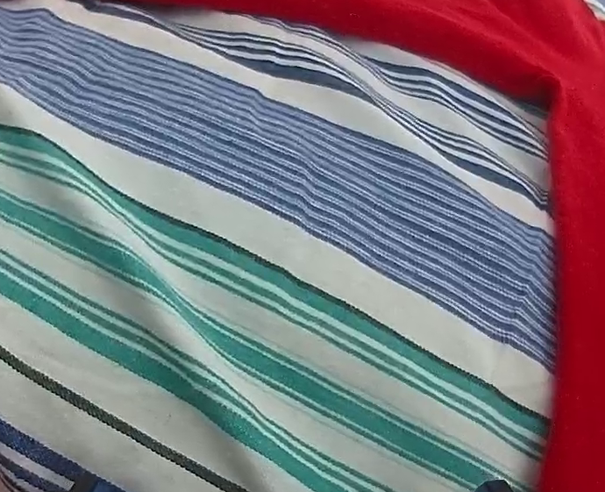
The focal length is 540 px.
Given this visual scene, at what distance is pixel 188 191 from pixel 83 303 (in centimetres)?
4.5

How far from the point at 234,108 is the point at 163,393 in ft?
0.332

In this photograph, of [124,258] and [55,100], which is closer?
[124,258]

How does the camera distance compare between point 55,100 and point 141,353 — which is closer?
point 141,353

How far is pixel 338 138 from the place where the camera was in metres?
0.181

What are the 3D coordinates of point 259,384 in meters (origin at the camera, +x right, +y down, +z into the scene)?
(-0.010, 0.033, 0.125)

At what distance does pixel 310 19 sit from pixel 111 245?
144 millimetres

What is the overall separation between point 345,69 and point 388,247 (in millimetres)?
83

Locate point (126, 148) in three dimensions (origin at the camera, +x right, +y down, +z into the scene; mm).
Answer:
(-52, -31, 156)

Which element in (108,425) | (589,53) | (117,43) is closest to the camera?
(108,425)

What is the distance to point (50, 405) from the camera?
10.9 centimetres

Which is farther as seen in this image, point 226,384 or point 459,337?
point 459,337

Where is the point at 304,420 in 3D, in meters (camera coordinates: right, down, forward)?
(0.001, 0.041, 0.124)

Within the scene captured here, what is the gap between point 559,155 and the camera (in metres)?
0.196

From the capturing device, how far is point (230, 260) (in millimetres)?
141

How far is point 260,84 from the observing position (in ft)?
0.622

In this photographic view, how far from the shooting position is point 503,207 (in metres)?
0.180

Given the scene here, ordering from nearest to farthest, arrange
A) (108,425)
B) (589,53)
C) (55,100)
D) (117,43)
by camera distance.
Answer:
(108,425), (55,100), (117,43), (589,53)

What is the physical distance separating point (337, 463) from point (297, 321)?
3.7 cm

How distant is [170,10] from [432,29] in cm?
11.4

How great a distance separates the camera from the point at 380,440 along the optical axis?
0.124 metres

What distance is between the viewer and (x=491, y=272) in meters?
0.160

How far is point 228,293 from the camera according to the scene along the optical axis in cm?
13.6
